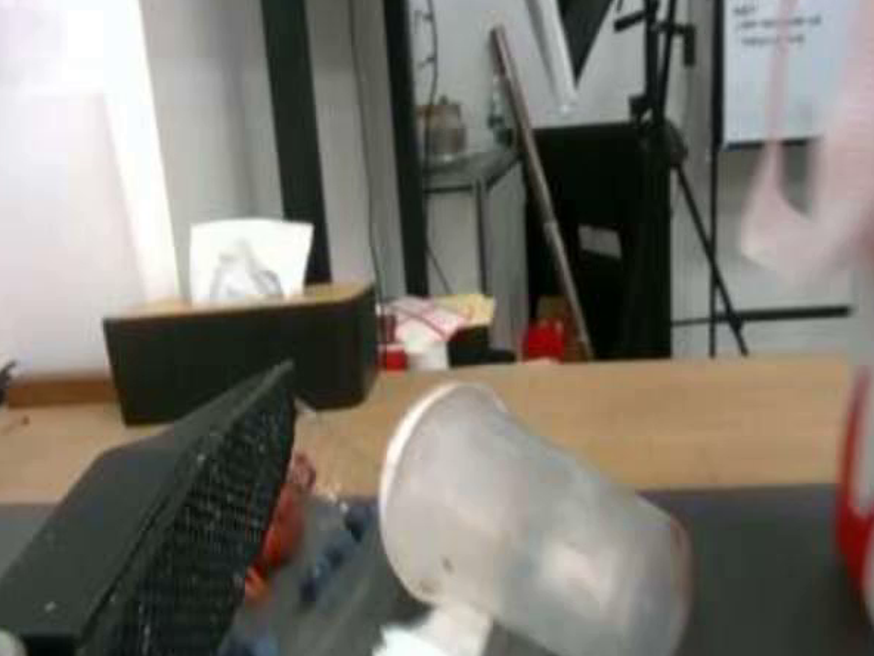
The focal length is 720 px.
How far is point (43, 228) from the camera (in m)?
0.71
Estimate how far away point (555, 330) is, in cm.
268.7
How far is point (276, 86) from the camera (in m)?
0.84
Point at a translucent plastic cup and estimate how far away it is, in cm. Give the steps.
Pixel: (501, 525)
Endpoints: (386, 463), (689, 598)
Apparent span = √((689 - 386)² + (598 - 463)²) = 332 px
Actual span ≈ 15.6 cm
Depth = focal length · actual span / apparent span = 720 · 15.6 / 332 = 33.8 cm
